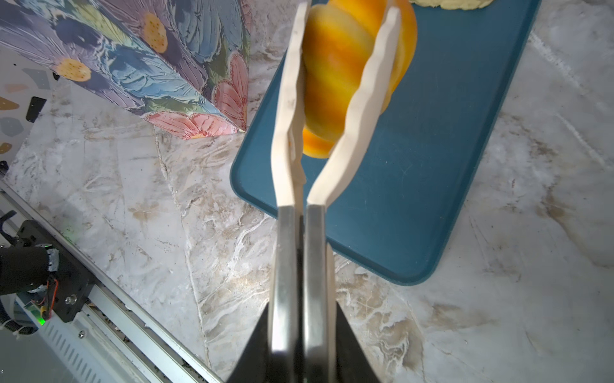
estimated 3D distance, point (512, 191) to point (405, 194) (cm):
10.7
point (512, 191) camera distance (cm):
22.7
3D dist point (76, 99) to point (408, 249) (cm):
64.2
depth reading for point (405, 194) (cm):
24.5
camera-to-point (227, 51) distance (cm):
27.8
